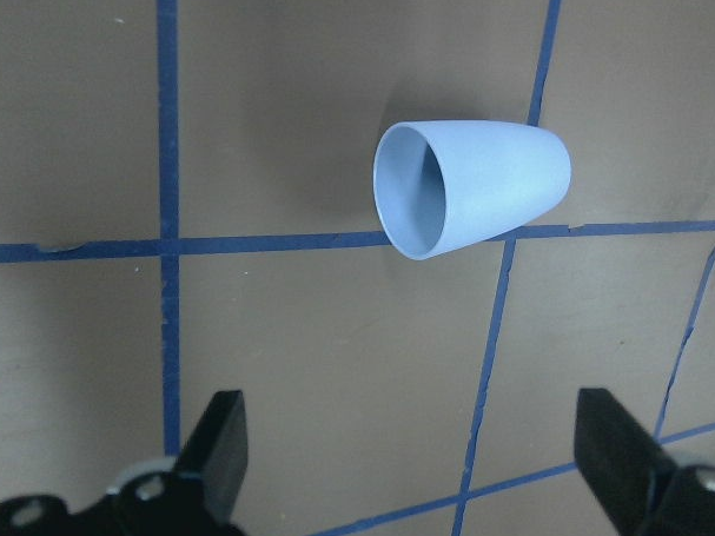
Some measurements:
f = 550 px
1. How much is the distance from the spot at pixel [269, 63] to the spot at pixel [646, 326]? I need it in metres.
Around 0.410 m
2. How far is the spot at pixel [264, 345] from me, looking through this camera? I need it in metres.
Around 0.351 m
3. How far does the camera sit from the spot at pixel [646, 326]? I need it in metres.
Around 0.503 m
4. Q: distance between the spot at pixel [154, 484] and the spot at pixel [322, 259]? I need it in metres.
Around 0.252 m
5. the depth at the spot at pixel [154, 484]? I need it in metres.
Around 0.100 m
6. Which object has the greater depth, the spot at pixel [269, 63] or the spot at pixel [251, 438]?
The spot at pixel [251, 438]
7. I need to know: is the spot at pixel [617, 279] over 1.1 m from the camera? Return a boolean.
False
